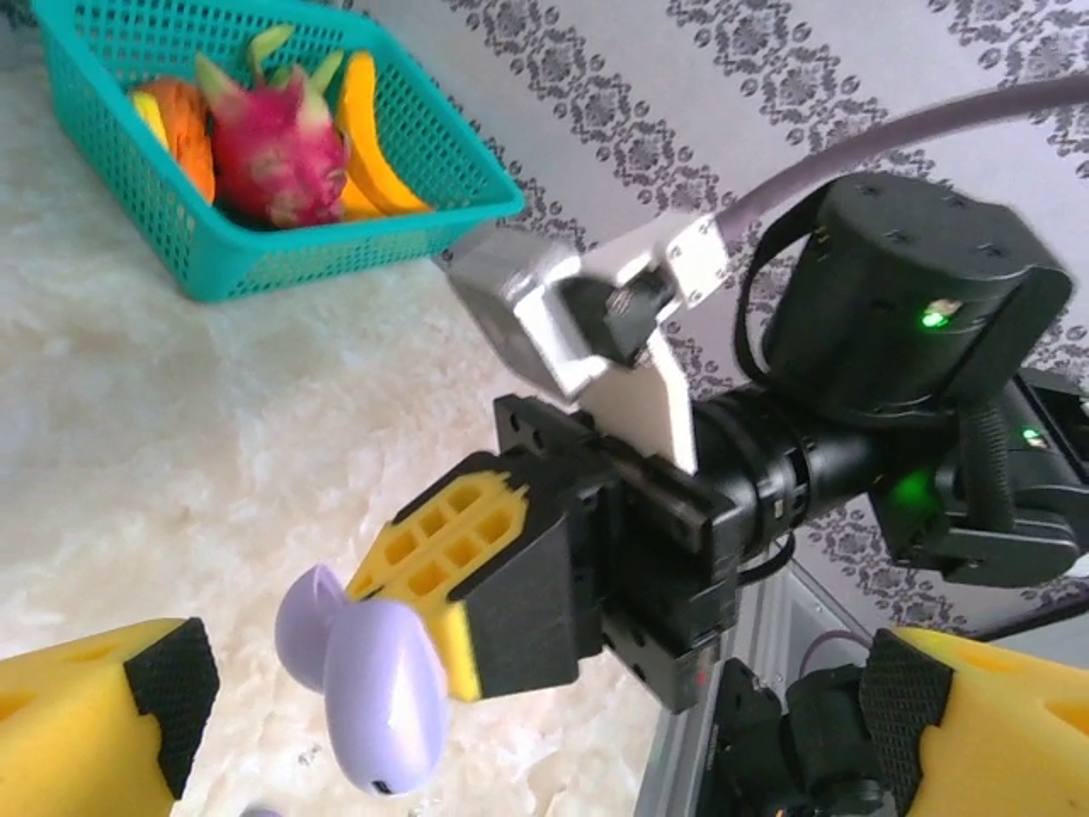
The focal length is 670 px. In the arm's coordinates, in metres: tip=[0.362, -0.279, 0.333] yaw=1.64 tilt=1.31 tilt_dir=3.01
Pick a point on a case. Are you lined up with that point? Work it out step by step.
Case: pixel (366, 681)
Spot straight below the gripper: below the picture
Offset right in the picture: about 0.000 m
Offset up in the picture: about 0.019 m
Picture right, in the arm's axes = (cos(yaw), sin(yaw)) = (cos(1.64), sin(1.64)) = (-0.069, 0.998)
Picture up, in the arm's axes = (-sin(yaw), cos(yaw)) = (-0.998, -0.069)
Move = offset right * picture right + offset up * picture up = 0.000 * (-0.069, 0.998) + 0.019 * (-0.998, -0.069) = (-0.019, -0.001) m
New position = tip + move = (0.362, -0.279) + (-0.019, -0.001) = (0.343, -0.280) m
Length of the move = sqrt((-0.019)^2 + (-0.001)^2) = 0.019 m
Lined up (within 0.02 m)? 0.019 < 0.02, so yes
